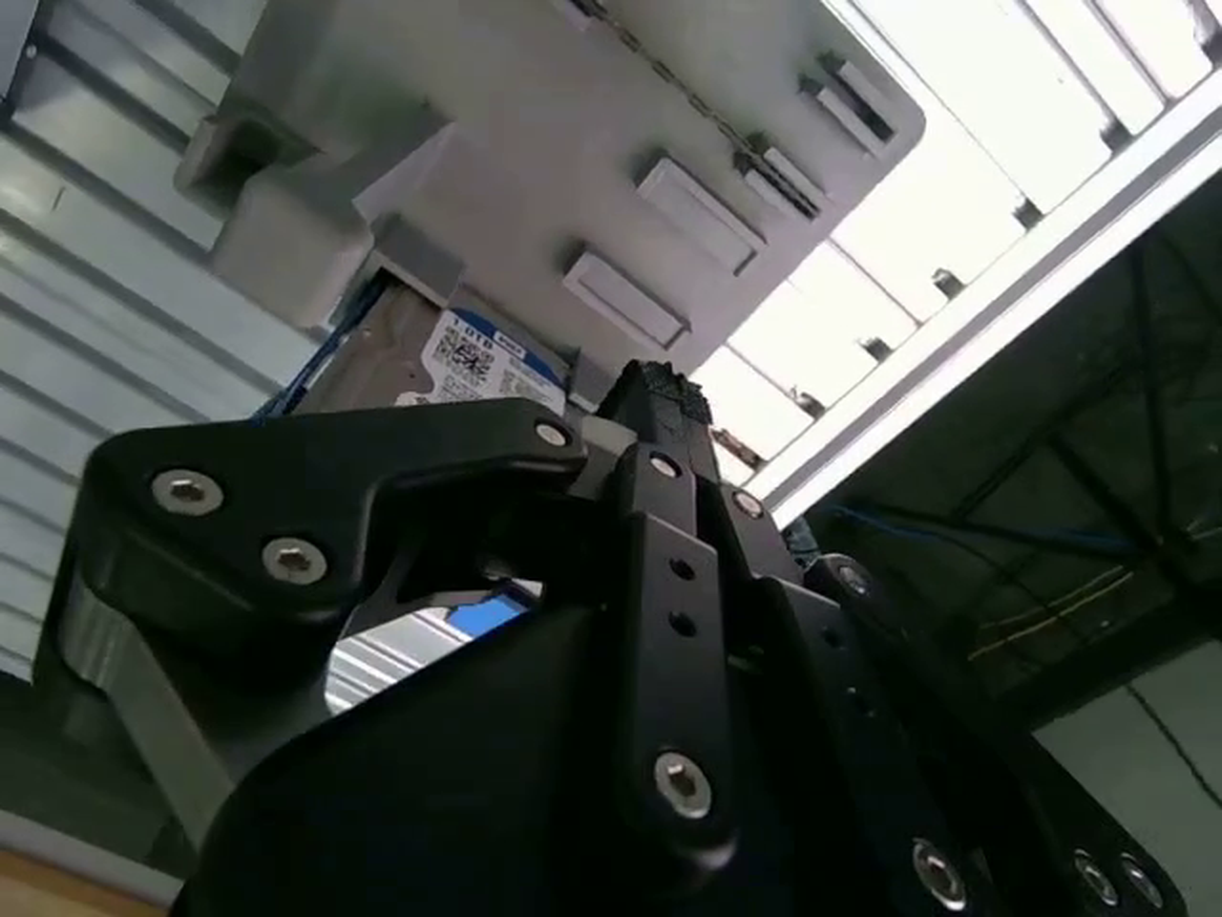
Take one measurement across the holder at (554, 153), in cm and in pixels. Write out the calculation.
Real size ≈ 26.1 cm
Edge pixels: (176, 186), (875, 186)
Size in pixels = 875 - 176 = 699 px
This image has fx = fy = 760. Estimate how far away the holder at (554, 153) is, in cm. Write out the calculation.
Distance = focal length * real size / size in pixels = 760 * 26.1 / 699 = 28.4 cm
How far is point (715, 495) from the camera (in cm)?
12.3
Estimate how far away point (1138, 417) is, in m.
1.251
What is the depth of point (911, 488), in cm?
134.3
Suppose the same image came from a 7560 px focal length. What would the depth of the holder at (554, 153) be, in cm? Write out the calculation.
Distance = focal length * real size / size in pixels = 7560 * 26.1 / 699 = 282.3 cm
